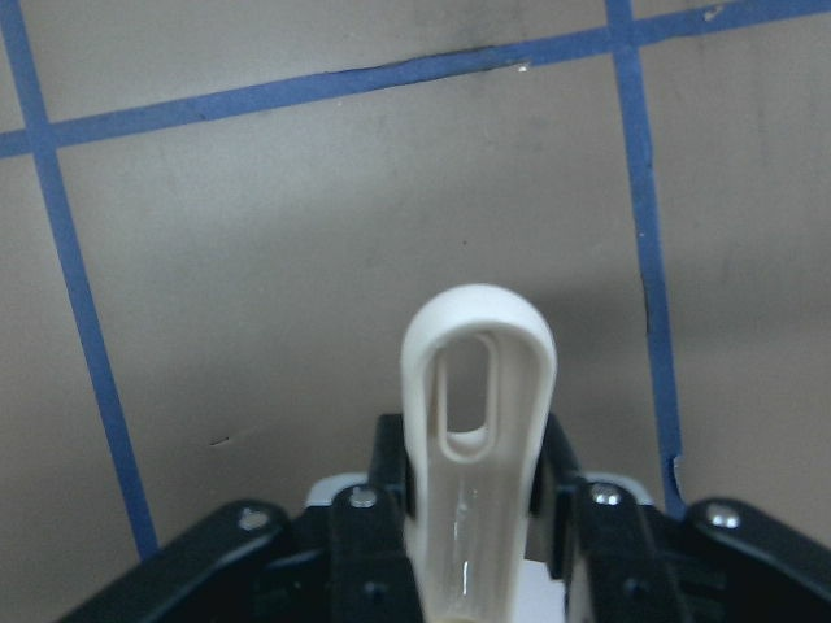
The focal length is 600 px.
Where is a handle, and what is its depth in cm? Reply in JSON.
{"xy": [474, 474], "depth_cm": 15.4}
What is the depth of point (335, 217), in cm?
24.9
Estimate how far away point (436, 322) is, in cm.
12.5
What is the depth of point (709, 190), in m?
0.239
